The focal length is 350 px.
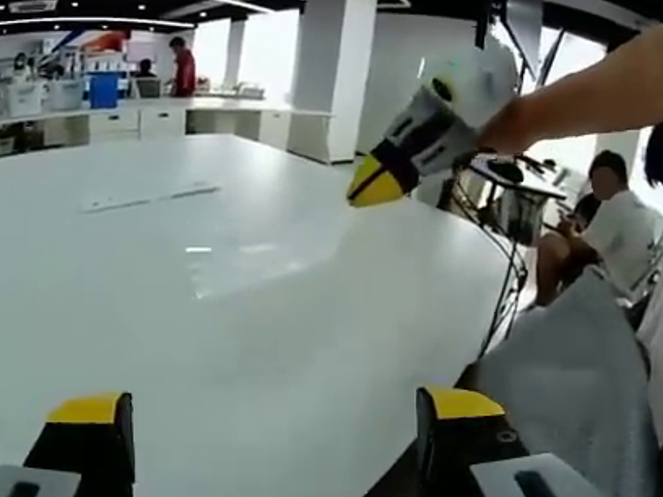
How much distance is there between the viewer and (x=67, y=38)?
4.06 meters

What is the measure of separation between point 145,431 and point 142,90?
13.732ft

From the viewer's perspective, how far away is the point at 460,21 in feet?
12.41

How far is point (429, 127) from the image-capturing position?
0.30 m

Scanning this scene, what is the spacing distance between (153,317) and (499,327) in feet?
1.40

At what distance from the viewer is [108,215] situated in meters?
0.48

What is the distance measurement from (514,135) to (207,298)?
0.37 meters

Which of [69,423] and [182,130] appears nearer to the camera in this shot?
[69,423]

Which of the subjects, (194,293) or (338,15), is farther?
(338,15)

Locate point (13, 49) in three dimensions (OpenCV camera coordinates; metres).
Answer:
(-5.558, -3.657, 3.370)

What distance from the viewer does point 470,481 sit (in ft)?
0.21

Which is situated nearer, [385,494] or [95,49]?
[385,494]

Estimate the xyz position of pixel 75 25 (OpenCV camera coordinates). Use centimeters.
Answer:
(-462.9, -427.9, 409.9)

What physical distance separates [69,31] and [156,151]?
652.8 cm

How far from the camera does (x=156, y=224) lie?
48.8cm

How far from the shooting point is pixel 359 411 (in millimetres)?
268

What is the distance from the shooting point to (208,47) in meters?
5.26

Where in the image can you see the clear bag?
(247, 263)
